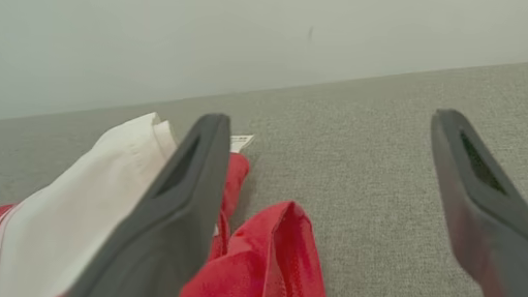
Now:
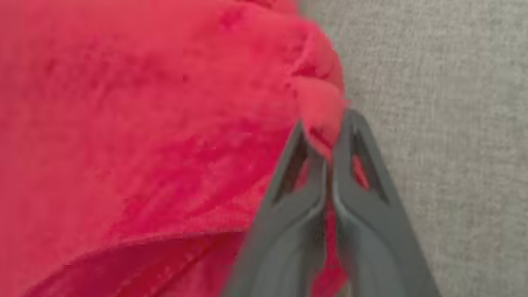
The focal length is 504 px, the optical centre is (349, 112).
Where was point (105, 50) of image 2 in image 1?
hidden
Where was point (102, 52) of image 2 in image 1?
hidden
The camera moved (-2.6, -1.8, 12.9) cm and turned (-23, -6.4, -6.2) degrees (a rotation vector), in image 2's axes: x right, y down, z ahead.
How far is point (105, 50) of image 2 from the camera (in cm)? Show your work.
Match in image 1: hidden, so can't triangulate
Depth ≈ 12.1 cm
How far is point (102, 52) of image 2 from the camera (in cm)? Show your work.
Match in image 1: hidden, so can't triangulate
Depth ≈ 12.1 cm
